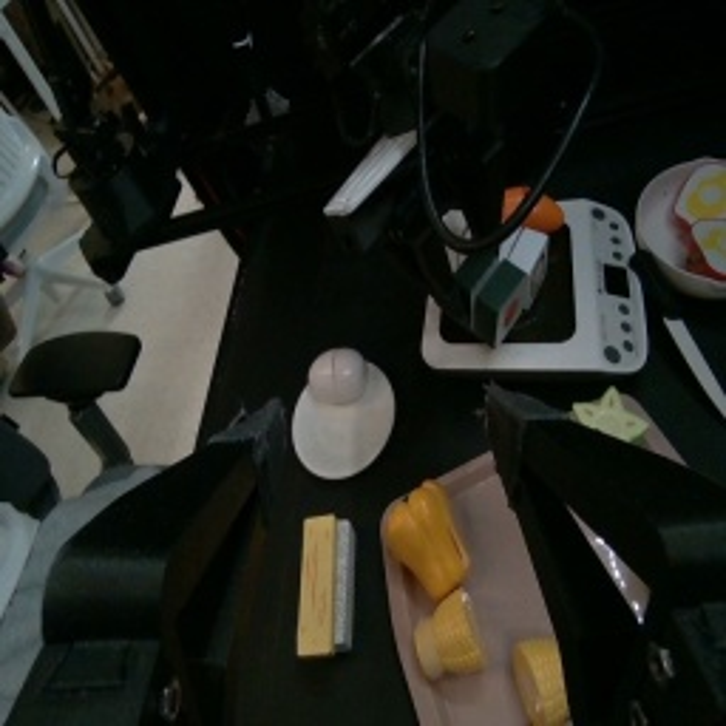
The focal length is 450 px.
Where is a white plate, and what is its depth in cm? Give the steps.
Position in the image: (355, 429)
Endpoints: (297, 444), (392, 407)
Span in pixels = √((392 - 297)² + (444 - 407)²) = 102 px
True span ≈ 9.4 cm
Depth = focal length · true span / span in pixels = 450 · 9.4 / 102 = 41.5 cm
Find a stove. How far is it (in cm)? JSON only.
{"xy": [599, 287], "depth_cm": 40.4}
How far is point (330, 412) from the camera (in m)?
0.427
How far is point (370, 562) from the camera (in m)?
0.361
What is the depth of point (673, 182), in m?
0.454
